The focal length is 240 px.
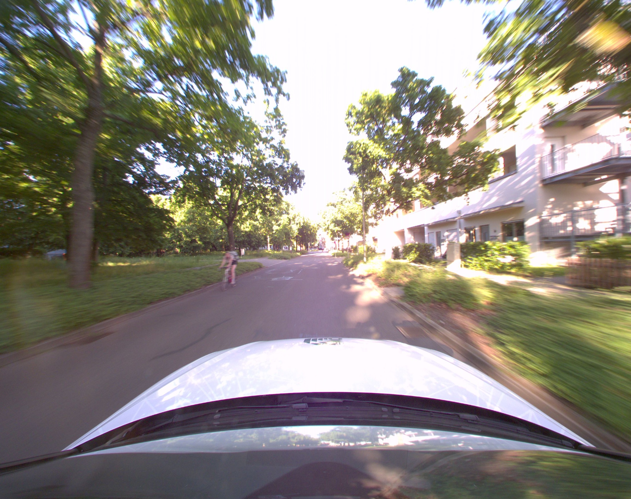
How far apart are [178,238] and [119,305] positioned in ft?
109

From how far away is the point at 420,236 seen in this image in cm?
3180

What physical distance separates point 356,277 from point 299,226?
39.0 metres

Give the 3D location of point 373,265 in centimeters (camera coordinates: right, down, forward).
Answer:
(293, 96, 1298)

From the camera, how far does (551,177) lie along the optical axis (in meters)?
11.7

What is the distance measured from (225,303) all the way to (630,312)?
788 cm

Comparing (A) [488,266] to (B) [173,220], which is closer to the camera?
(A) [488,266]

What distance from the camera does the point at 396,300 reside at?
6.60 meters

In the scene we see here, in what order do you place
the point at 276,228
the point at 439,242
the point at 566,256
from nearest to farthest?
the point at 566,256
the point at 439,242
the point at 276,228

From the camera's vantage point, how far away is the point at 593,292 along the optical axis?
3334 millimetres

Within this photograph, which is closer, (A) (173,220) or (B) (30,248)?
(A) (173,220)

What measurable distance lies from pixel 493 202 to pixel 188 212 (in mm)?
37145

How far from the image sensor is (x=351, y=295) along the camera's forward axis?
7.69 metres

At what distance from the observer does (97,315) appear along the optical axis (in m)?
5.34

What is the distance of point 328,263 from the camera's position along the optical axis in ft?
75.0

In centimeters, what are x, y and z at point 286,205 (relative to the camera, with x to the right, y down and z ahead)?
(-683, -847, 4798)

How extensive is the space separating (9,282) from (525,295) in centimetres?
1716

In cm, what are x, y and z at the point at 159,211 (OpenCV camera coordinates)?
(-1059, -241, 1560)

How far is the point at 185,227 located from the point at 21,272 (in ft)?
73.9

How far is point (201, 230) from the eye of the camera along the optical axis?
3827cm

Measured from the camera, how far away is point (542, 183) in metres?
12.2

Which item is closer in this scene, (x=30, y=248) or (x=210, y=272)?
(x=210, y=272)

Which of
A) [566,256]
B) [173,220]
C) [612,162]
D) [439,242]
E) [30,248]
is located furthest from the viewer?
[30,248]
